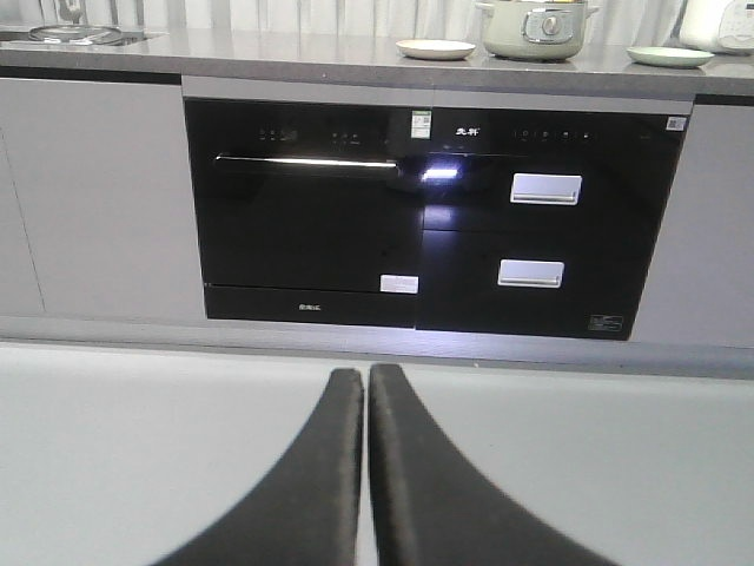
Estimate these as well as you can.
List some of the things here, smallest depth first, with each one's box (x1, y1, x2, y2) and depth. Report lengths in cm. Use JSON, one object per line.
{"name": "beige cooking pot", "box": [476, 0, 598, 60], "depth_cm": 135.1}
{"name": "white bowl", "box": [627, 47, 714, 68], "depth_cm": 136.2}
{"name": "white bowl", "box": [396, 39, 476, 60], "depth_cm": 138.2}
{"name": "gray kitchen cabinet", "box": [0, 79, 204, 321], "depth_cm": 144.4}
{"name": "black built-in oven", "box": [185, 99, 683, 340], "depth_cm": 146.6}
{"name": "gray kitchen cabinet", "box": [631, 105, 754, 347], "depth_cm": 153.0}

